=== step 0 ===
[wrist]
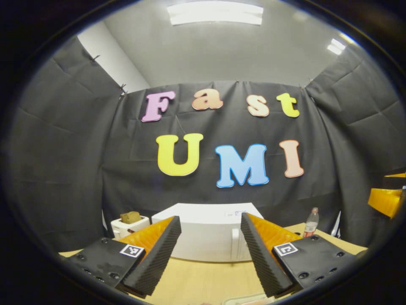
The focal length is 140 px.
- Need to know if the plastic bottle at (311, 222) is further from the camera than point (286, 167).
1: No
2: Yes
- 1
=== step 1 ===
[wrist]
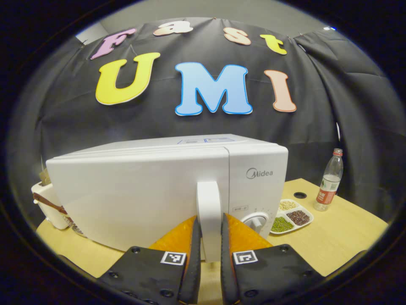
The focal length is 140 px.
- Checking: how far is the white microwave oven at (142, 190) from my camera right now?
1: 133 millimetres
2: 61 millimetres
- 1
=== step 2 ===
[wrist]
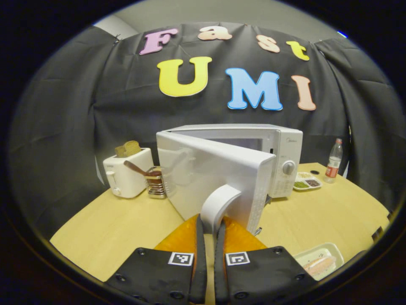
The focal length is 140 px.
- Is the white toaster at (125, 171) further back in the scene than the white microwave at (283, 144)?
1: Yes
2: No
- 1
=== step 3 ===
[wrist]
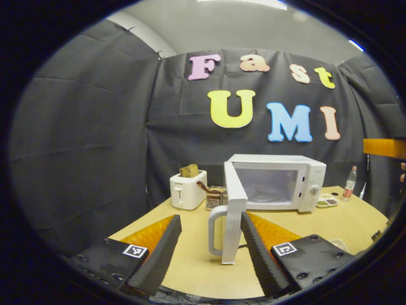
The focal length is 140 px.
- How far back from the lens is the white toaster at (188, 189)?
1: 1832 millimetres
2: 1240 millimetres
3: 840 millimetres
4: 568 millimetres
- 4
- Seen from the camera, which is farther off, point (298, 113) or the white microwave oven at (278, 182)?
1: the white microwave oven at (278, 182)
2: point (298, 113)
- 2
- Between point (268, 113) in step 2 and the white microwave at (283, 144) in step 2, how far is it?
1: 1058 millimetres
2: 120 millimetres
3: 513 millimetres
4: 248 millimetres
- 3
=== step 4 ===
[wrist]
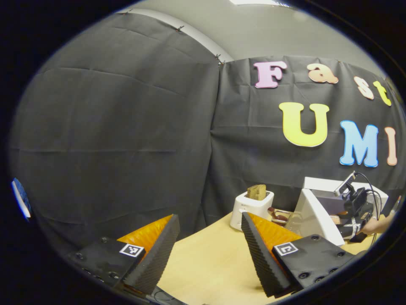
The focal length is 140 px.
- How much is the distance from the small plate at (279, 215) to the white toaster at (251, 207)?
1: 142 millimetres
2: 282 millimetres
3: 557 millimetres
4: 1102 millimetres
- 1
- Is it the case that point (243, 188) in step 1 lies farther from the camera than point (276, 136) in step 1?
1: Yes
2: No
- 2
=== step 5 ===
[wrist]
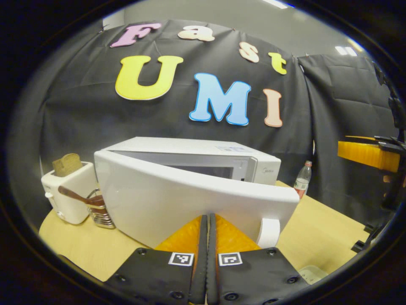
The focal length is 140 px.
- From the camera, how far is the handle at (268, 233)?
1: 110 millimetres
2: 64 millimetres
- 1
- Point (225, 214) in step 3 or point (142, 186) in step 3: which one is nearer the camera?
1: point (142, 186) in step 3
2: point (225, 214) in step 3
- 2
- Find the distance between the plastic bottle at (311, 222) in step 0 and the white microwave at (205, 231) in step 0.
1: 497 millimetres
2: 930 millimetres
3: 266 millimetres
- 1
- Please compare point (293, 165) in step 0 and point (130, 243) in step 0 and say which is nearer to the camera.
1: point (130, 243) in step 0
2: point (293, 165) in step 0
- 1
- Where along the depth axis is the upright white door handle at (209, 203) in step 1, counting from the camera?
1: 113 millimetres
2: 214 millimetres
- 1
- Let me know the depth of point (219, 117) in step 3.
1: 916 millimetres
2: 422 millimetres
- 1
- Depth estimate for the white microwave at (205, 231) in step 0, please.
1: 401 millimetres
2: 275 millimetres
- 1
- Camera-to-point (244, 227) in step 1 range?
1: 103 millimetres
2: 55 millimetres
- 1
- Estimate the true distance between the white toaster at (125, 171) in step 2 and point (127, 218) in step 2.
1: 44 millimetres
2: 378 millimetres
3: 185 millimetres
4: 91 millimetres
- 3
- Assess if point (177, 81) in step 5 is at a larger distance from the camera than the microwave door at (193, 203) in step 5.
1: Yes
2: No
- 1
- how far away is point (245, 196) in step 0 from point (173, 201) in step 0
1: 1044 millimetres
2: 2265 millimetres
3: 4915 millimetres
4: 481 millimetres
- 4
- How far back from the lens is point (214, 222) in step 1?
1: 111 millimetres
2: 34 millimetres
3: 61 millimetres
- 1
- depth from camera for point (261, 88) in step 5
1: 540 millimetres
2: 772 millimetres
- 2
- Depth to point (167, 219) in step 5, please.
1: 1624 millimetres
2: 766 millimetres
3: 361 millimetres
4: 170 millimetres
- 4
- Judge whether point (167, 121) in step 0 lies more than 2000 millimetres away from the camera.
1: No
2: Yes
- 1
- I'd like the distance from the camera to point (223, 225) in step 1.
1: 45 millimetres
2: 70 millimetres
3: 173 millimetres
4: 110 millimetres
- 4
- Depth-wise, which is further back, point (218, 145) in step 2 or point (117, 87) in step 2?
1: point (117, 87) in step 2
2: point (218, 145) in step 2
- 1
